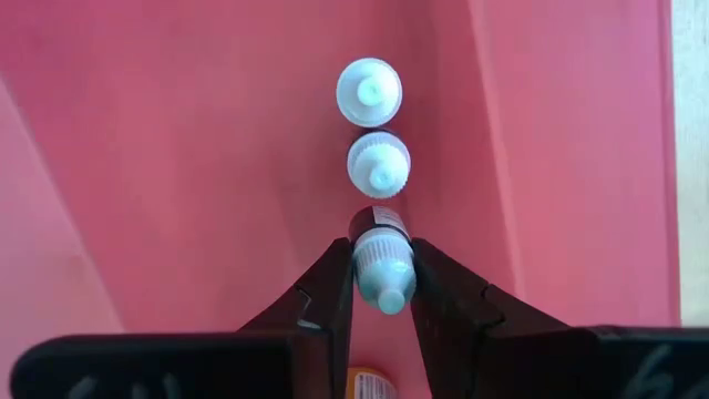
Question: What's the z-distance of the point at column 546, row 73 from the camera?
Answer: around 4.9 inches

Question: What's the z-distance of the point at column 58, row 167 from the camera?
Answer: around 5.4 inches

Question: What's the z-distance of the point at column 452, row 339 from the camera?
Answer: around 3.0 inches

